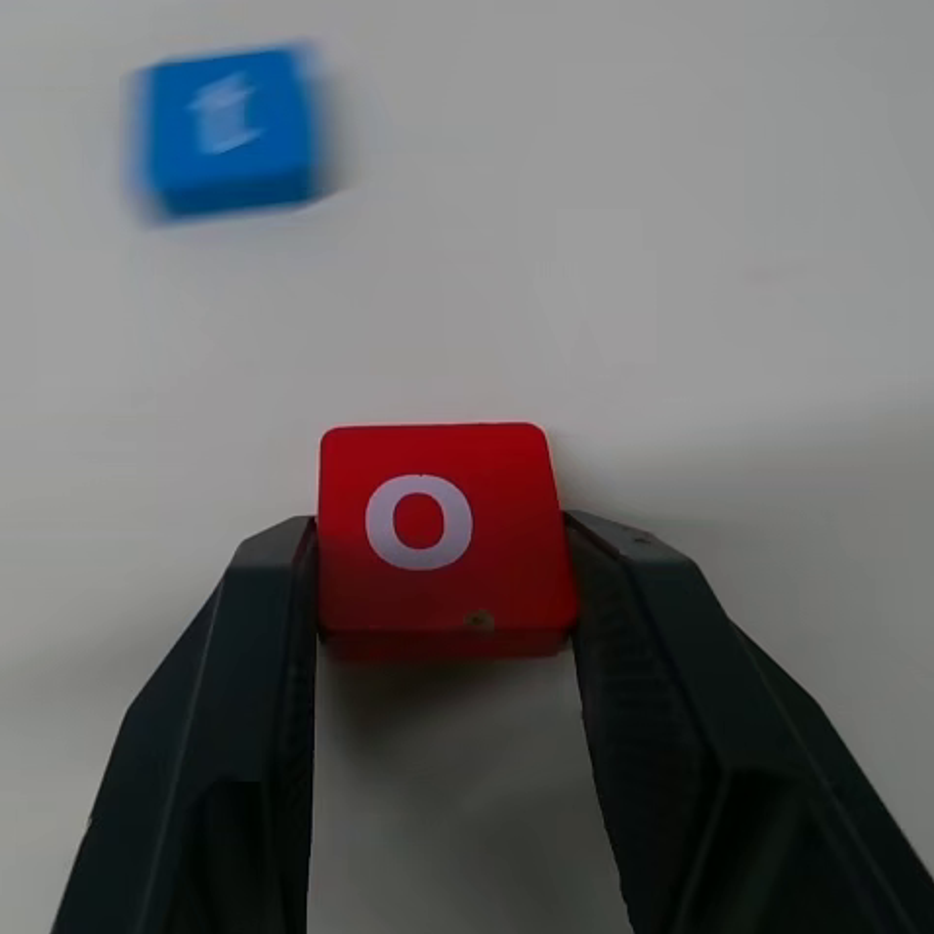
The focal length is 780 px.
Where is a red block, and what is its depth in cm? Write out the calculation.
Position in the image: (440, 528)
Edge pixels: (444, 427), (449, 657)
Size in the image = √((449 − 444)² + (657 − 427)²) = 230 px
Real size ≈ 3.0 cm
Depth = focal length × real size / size in the image = 780 × 3.0 / 230 = 10.2 cm
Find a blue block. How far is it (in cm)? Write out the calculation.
Position in the image: (227, 118)
Edge pixels: (143, 141), (314, 123)
Size in the image = √((314 − 143)² + (141 − 123)²) = 172 px
Real size ≈ 3.3 cm
Depth = focal length × real size / size in the image = 780 × 3.3 / 172 = 15.0 cm
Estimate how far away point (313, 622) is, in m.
0.086
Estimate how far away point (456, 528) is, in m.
0.095
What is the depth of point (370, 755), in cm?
10.4
